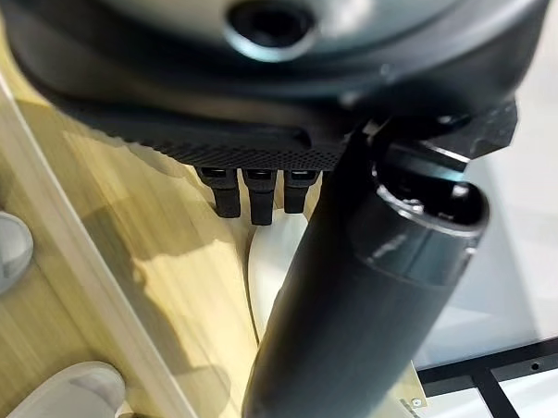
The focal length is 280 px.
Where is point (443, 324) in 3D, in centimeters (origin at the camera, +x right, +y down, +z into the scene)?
(21.5, 15.1, 35.0)

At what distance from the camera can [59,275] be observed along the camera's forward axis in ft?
1.214

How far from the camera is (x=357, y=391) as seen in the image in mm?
63

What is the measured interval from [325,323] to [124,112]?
5.8 centimetres

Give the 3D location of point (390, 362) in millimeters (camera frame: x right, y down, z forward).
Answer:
(25, 34, 59)

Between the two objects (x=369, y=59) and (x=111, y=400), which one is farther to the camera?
(x=111, y=400)

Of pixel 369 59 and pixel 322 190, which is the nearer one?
pixel 369 59

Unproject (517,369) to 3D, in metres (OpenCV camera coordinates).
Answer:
(0.302, 0.203, 0.329)

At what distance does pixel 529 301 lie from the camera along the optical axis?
0.323m

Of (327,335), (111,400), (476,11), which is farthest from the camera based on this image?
(111,400)

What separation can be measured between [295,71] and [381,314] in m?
0.047

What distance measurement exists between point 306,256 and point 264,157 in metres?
0.030

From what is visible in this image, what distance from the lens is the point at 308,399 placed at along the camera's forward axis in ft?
0.219

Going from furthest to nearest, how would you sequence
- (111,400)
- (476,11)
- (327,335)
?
(111,400) > (327,335) > (476,11)

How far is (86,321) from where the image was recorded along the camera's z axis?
377mm

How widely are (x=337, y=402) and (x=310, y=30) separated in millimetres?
78

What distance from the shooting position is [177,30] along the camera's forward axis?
0.043 m

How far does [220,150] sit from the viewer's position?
7.1 cm

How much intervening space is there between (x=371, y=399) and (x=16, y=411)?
41.3cm

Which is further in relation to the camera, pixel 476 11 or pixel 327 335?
pixel 327 335

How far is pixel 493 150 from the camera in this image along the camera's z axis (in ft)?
0.208

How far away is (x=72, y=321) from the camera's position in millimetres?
378

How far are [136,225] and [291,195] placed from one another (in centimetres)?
7.1
